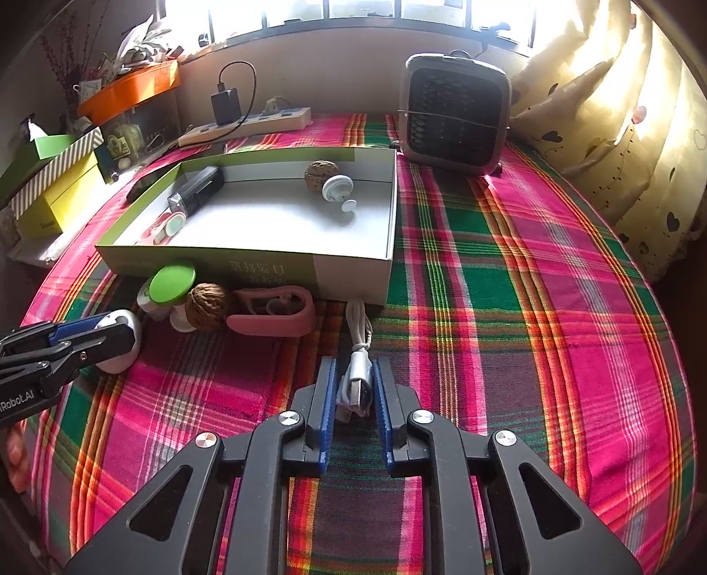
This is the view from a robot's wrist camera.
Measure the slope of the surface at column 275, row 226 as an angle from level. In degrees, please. 1 deg.
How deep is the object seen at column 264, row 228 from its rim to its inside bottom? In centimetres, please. 3.4 centimeters.
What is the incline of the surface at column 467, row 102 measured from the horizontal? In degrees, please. 83 deg.
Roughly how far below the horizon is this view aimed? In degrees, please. 49 deg.
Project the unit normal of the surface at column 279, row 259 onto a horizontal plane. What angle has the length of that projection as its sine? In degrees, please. 87 deg.
